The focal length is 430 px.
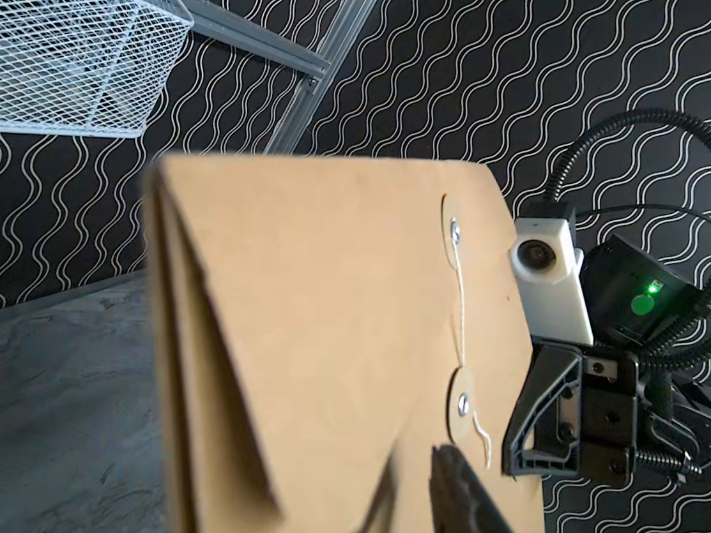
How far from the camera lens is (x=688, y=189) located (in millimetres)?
582

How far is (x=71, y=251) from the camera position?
0.60 m

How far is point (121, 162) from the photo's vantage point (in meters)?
0.57

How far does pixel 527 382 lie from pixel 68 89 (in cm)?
34.0

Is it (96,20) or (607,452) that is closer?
(607,452)

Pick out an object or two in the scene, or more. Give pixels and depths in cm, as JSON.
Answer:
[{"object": "metal rivet", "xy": [454, 229], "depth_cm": 17.2}]

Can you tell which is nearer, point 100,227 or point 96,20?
point 96,20

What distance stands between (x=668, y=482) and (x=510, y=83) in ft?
2.07

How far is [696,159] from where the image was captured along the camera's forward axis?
57.0 cm

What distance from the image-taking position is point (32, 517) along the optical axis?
0.41m

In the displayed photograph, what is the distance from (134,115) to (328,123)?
496mm

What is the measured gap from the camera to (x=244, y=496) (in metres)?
0.07

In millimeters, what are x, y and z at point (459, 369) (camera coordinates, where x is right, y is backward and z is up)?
(37, -153, -33)

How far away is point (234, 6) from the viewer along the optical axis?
54.7 cm

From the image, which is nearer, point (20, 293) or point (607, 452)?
point (607, 452)

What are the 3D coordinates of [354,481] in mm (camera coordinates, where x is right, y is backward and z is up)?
(0, -92, -41)

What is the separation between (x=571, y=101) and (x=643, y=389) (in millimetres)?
492

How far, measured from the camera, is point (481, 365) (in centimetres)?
17.4
